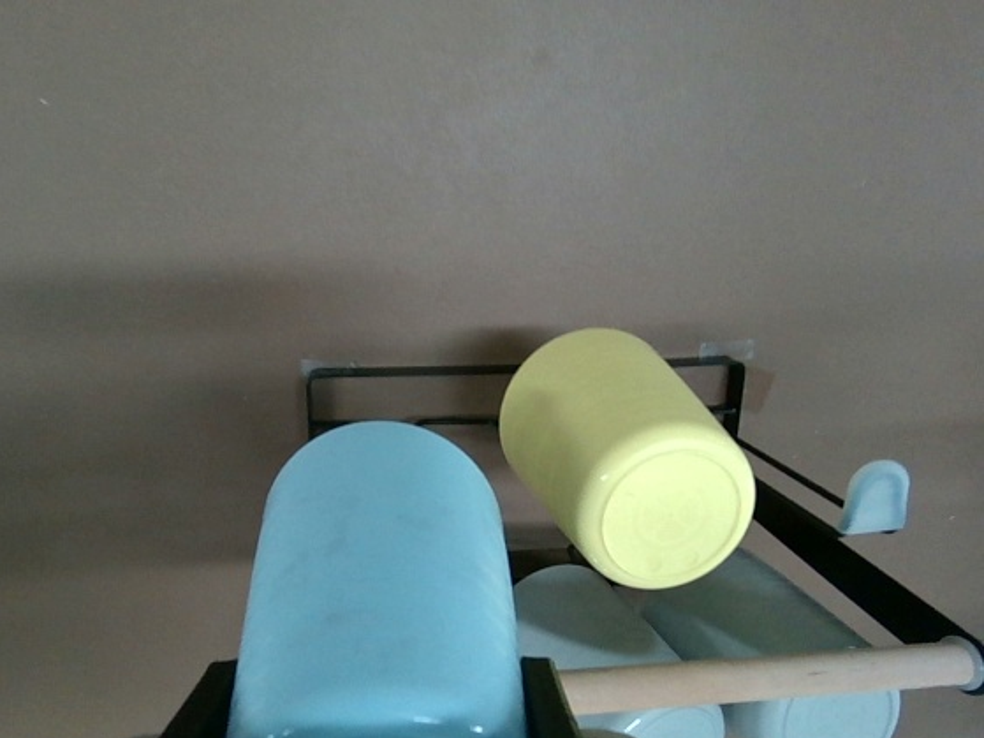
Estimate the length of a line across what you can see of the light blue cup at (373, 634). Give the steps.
Real span ≈ 5.7 cm
Endpoints: (243, 634), (514, 634)
Apparent span = 514 - 243 = 271 px
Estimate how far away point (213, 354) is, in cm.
33.7
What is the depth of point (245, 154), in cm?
31.0
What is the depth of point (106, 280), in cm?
32.0
